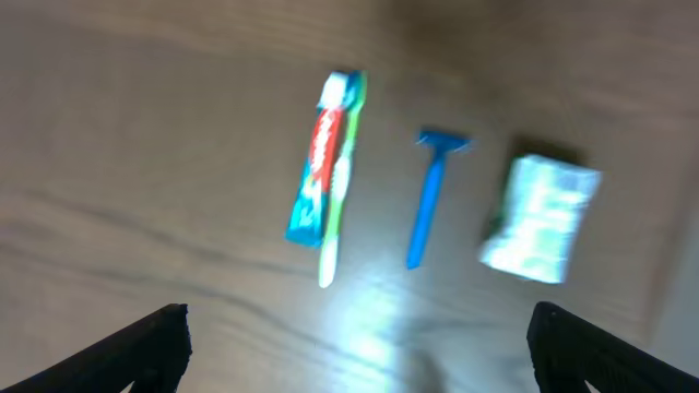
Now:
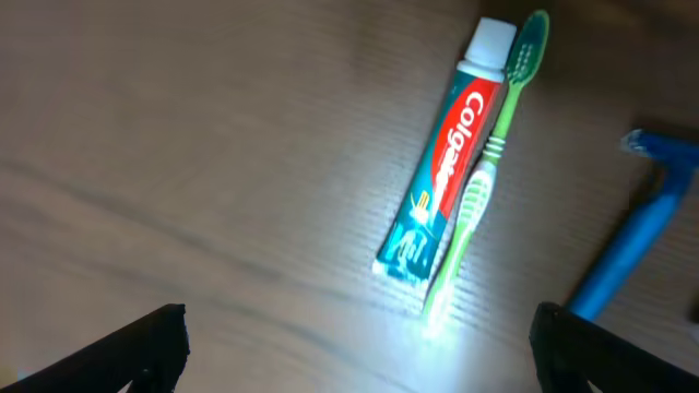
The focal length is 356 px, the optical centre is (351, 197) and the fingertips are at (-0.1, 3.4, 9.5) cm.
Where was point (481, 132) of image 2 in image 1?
[335, 141]
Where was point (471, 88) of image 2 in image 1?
[324, 115]
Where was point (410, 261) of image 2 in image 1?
[306, 229]
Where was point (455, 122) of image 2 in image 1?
[319, 136]
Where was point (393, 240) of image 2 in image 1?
[295, 214]
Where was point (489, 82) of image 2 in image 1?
[334, 110]
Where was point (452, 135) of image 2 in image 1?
[319, 144]
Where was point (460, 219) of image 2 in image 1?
[333, 195]
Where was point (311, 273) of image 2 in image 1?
[246, 250]
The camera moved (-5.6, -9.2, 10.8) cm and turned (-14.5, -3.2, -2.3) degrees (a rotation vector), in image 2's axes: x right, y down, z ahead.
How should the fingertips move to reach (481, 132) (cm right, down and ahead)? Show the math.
Same point in image 1: (335, 141)
Lens distortion: small
With the camera's turn undone = (335, 141) rotated by (14.5, 3.2, 2.3) degrees = (359, 42)
Shift in x = 359 - 481 = -122 px
Pixels from centre = 359 - 351 = 8 px
Depth = (focal length × move right - pixels from centre × move ahead) / shift = (356 × (-5.6) - 8 × 10.8) / (-122) = (-1993.6 - 86.4) / (-122) = -2080 / (-122) = 17.0 cm
Right of the camera = (x - centre x) × depth / focal length = (481 - 351) × 17.0 / 356 = 6.2 cm
Down from the camera = (y - centre y) × depth / focal length = (132 - 197) × 17.0 / 356 = -3.1 cm
Offset = (right, down, depth) - fingertips = (6.2, -3.1, 17.0) - (-0.1, 3.4, 9.5) = (6.3, -6.5, 7.5) cm
Would closing now pinch that exact spot? no
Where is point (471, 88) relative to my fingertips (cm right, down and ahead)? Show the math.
Same point in image 1: (324, 115)
Lens distortion: small
With the camera's turn undone = (324, 115) rotated by (14.5, 3.2, 2.3) degrees = (348, 12)
Shift in x = 348 - 471 = -123 px
Pixels from centre = 348 - 351 = -3 px
Depth = (focal length × move right - pixels from centre × move ahead) / shift = (356 × (-5.6) - (-3) × 10.8) / (-123) = (-1993.6 - (-32.4)) / (-123) = -1961.2 / (-123) = 15.9 cm
Right of the camera = (x - centre x) × depth / focal length = (471 - 351) × 15.9 / 356 = 5.4 cm
Down from the camera = (y - centre y) × depth / focal length = (88 - 197) × 15.9 / 356 = -4.9 cm
Offset = (right, down, depth) - fingertips = (5.4, -4.9, 15.9) - (-0.1, 3.4, 9.5) = (5.5, -8.3, 6.4) cm
Would closing now pinch that exact spot? no
